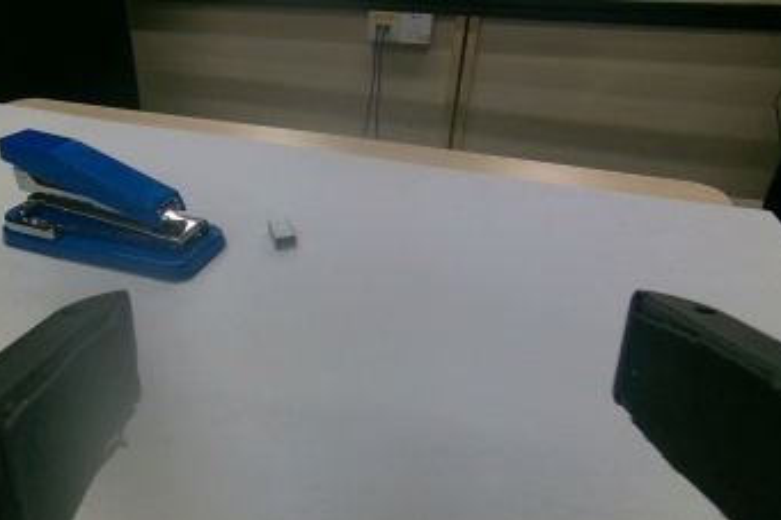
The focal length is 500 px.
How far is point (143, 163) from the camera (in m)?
0.40
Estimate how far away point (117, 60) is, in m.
1.23
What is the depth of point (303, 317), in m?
0.24
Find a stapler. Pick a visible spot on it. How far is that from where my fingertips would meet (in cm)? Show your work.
Where the fingertips would meet: at (368, 303), depth ≈ 11.2 cm
Stapler: at (101, 216), depth ≈ 28.1 cm
Forward = object depth − fingertip depth = 28.1 − 11.2 = 16.9 cm
Right of the fingertips ≈ -13.8 cm
Down from the fingertips ≈ -3.9 cm
Total distance = √(forward² + right² + down²) = √(16.9² + (-13.8)² + (-3.9)²) = 22.2 cm
